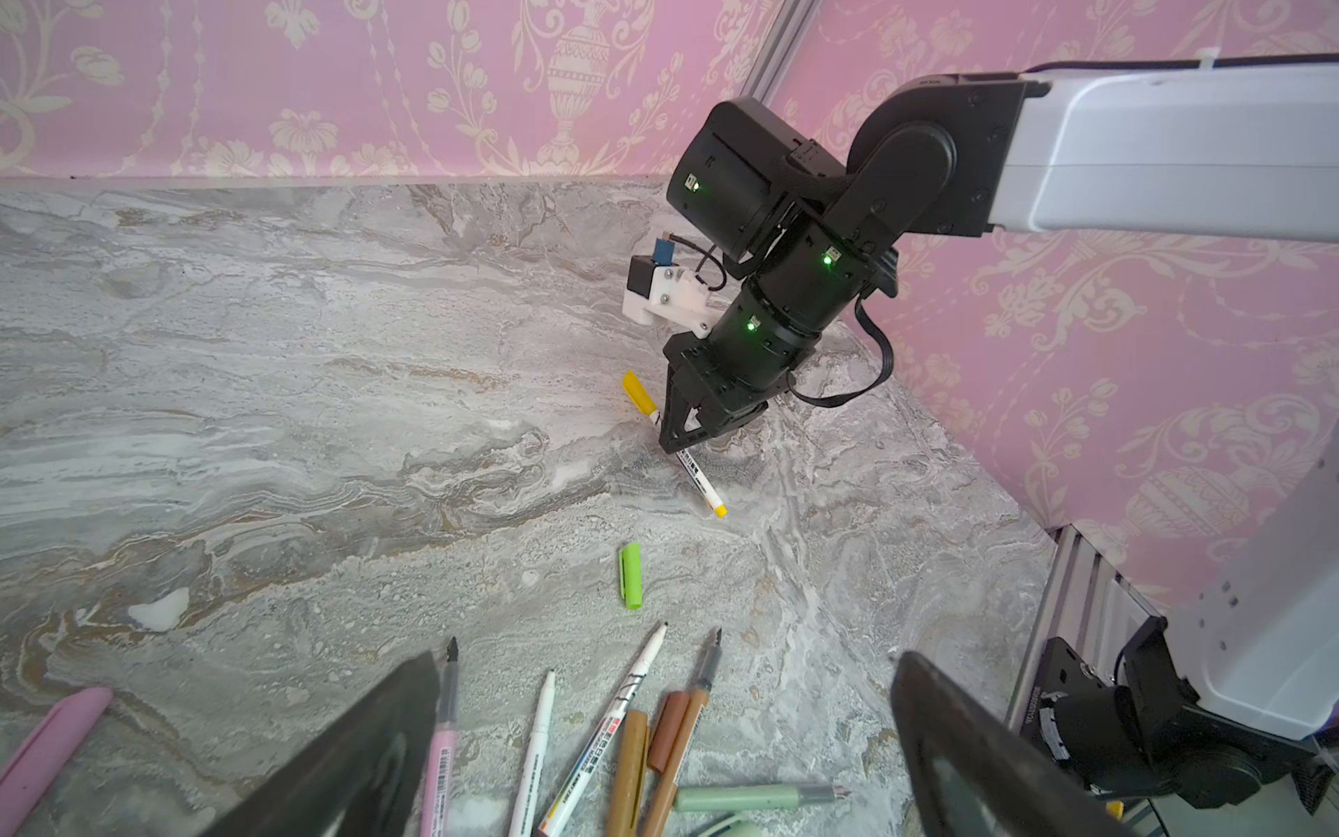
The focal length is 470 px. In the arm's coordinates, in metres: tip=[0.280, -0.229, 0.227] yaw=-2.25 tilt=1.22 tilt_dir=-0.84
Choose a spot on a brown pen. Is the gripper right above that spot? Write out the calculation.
Brown pen: at (667, 789)
Going straight down, the gripper lands at: (495, 787)
Offset right in the image: about 0.092 m
Offset up in the image: about 0.000 m
Image right, in the arm's axes = (cos(yaw), sin(yaw)) = (cos(-2.25), sin(-2.25)) = (-0.628, -0.778)
Image up, in the arm's axes = (-sin(yaw), cos(yaw)) = (0.778, -0.628)
Move = offset right * image right + offset up * image up = 0.092 * (-0.628, -0.778) + 0.000 * (0.778, -0.628) = (-0.058, -0.072) m
New position = tip + move = (0.280, -0.229) + (-0.058, -0.072) = (0.222, -0.301) m
Distance to move = sqrt((-0.058)^2 + (-0.072)^2) = 0.092 m
Lined up (within 0.02 m)? 0.092 >= 0.02, so no
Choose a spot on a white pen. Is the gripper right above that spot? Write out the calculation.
White pen: at (527, 797)
Going straight down, the gripper lands at: (495, 787)
Offset right in the image: about 0.015 m
Offset up in the image: about -0.004 m
Image right, in the arm's axes = (cos(yaw), sin(yaw)) = (cos(-2.25), sin(-2.25)) = (-0.628, -0.778)
Image up, in the arm's axes = (-sin(yaw), cos(yaw)) = (0.778, -0.628)
Move = offset right * image right + offset up * image up = 0.015 * (-0.628, -0.778) + (-0.004) * (0.778, -0.628) = (-0.013, -0.009) m
New position = tip + move = (0.280, -0.229) + (-0.013, -0.009) = (0.267, -0.238) m
Distance to move = sqrt((-0.013)^2 + (-0.009)^2) = 0.016 m
Lined up (within 0.02 m)? 0.016 < 0.02, so yes
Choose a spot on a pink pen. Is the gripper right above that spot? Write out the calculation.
Pink pen: at (439, 806)
Going straight down, the gripper lands at: (495, 787)
Offset right in the image: about -0.026 m
Offset up in the image: about -0.008 m
Image right, in the arm's axes = (cos(yaw), sin(yaw)) = (cos(-2.25), sin(-2.25)) = (-0.628, -0.778)
Image up, in the arm's axes = (-sin(yaw), cos(yaw)) = (0.778, -0.628)
Move = offset right * image right + offset up * image up = -0.026 * (-0.628, -0.778) + (-0.008) * (0.778, -0.628) = (0.010, 0.025) m
New position = tip + move = (0.280, -0.229) + (0.010, 0.025) = (0.290, -0.204) m
Distance to move = sqrt(0.010^2 + 0.025^2) = 0.027 m
Lined up (within 0.02 m)? 0.027 >= 0.02, so no
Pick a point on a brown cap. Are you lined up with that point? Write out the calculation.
Brown cap: at (676, 702)
Going straight down, the gripper lands at: (495, 787)
Offset right in the image: about 0.098 m
Offset up in the image: about 0.041 m
Image right, in the arm's axes = (cos(yaw), sin(yaw)) = (cos(-2.25), sin(-2.25)) = (-0.628, -0.778)
Image up, in the arm's axes = (-sin(yaw), cos(yaw)) = (0.778, -0.628)
Move = offset right * image right + offset up * image up = 0.098 * (-0.628, -0.778) + 0.041 * (0.778, -0.628) = (-0.030, -0.102) m
New position = tip + move = (0.280, -0.229) + (-0.030, -0.102) = (0.250, -0.331) m
Distance to move = sqrt((-0.030)^2 + (-0.102)^2) = 0.106 m
Lined up (within 0.02 m)? 0.106 >= 0.02, so no
